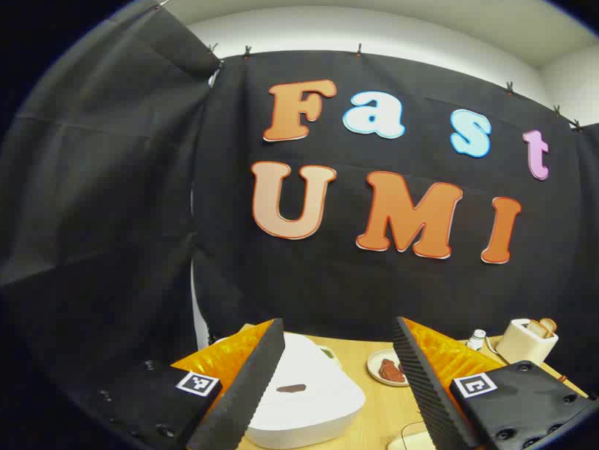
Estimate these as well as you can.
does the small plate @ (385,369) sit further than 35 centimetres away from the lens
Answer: yes
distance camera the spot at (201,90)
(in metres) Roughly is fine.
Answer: It's 0.85 metres away.
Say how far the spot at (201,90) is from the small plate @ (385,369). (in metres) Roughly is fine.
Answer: Straight line: 1.41 metres.
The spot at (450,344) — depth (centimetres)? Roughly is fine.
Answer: 9 centimetres or so.
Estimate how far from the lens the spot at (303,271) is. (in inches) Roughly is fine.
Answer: Roughly 35 inches from the viewpoint.
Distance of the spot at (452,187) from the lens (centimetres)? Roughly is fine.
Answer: I'd say 71 centimetres.
